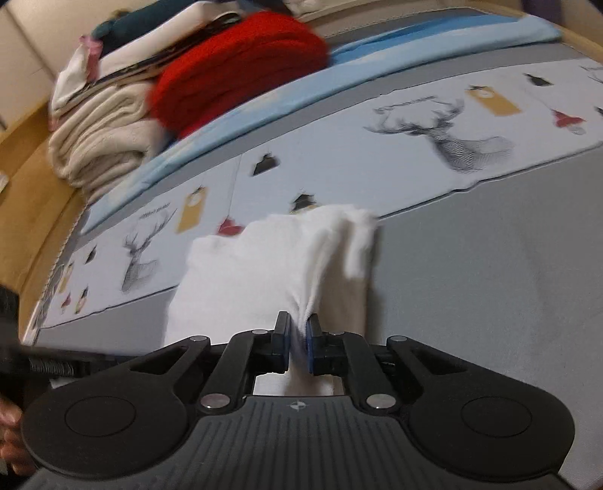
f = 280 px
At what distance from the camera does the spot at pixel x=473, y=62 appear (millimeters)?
467 mm, roughly.
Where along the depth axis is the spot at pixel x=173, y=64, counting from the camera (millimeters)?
It's 715 mm away.
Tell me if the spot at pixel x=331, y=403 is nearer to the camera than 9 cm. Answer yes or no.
Yes.
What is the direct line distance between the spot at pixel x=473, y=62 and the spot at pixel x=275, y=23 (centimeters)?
Best guess: 57.2 cm.
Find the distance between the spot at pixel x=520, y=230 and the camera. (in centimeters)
The spot at pixel x=520, y=230 sits about 23.3 cm away.
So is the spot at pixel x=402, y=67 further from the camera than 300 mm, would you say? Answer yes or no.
Yes.
